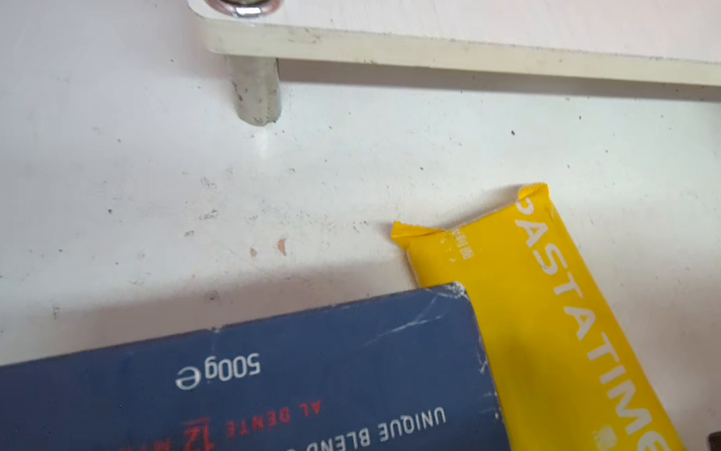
> Say how far pixel <232, 66> is from pixel <64, 289>. Report lengths in millimetres.
~110 mm
> What's the camera's distance to pixel <224, 168> (millimetres)?
That's 245 mm.
> Tell me how far into the scene pixel <602, 76> sits, measured from the camera. Report lengths in millimetres.
Roughly 231 mm from the viewpoint.
> Please give distance of pixel <333, 41> from pixel <180, 128>. Report lengths in millimetres.
94 mm
> distance from camera to pixel <232, 66> (millimetres)?
I'd say 230 mm.
> Which object, pixel <333, 41> or pixel <180, 128>, has more distance to the camera?
My answer is pixel <180, 128>.
